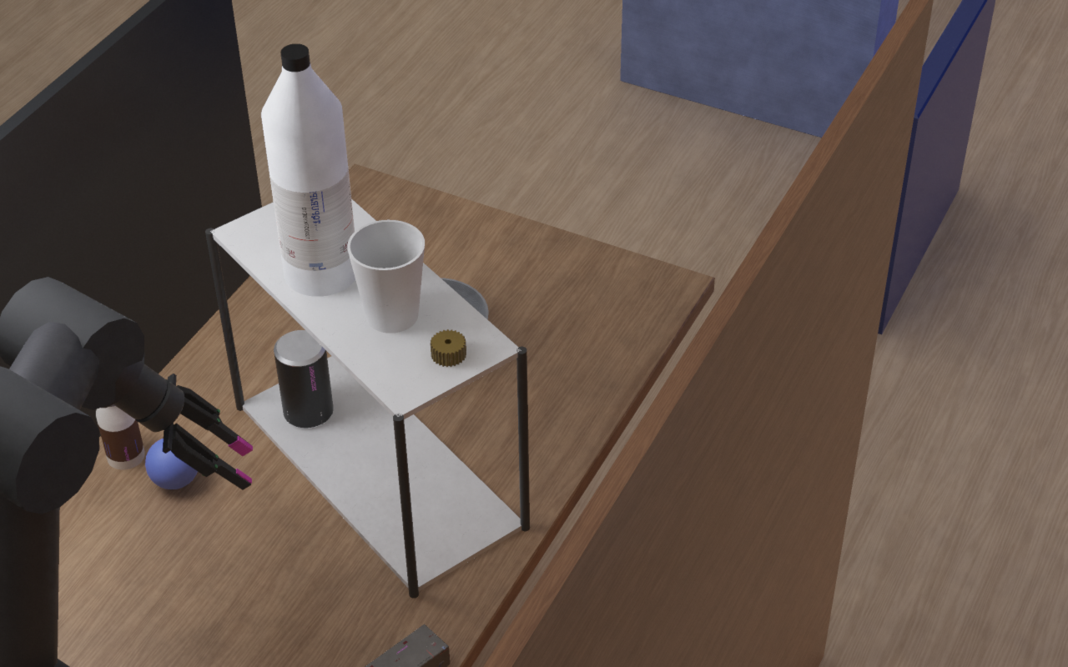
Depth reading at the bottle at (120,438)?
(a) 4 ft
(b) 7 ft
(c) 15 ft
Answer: (b) 7 ft
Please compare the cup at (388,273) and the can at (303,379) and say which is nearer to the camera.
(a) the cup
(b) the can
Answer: (a) the cup
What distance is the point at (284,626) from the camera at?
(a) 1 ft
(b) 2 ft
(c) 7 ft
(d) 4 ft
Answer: (c) 7 ft
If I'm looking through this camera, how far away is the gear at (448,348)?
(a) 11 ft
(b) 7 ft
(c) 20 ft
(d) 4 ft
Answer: (b) 7 ft
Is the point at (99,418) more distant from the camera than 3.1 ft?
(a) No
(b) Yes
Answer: (b) Yes
